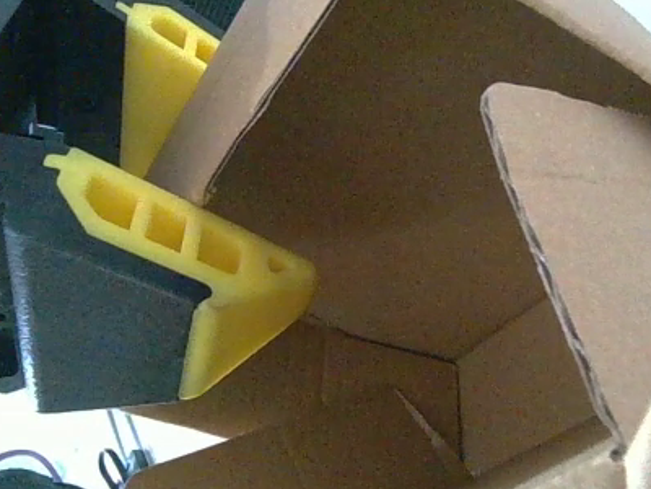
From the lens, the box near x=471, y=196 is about 185 mm away.
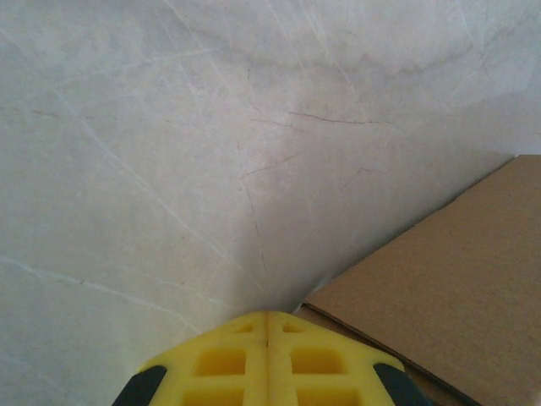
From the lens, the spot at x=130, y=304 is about 71 mm away.
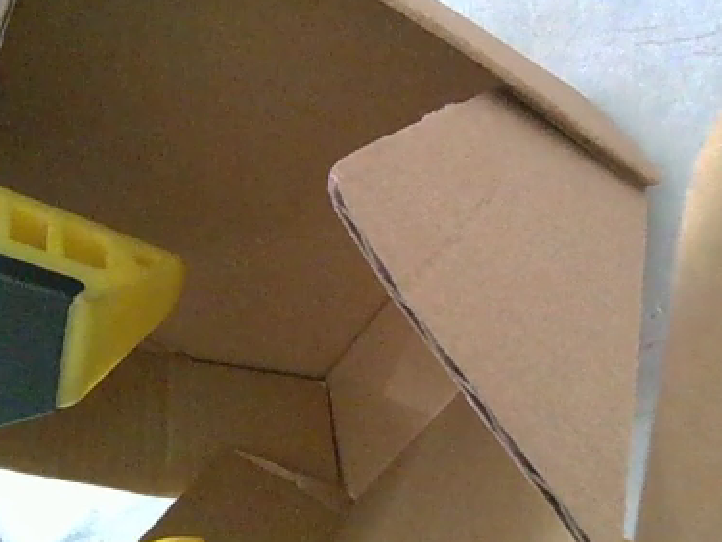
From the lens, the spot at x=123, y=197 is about 201 mm away.
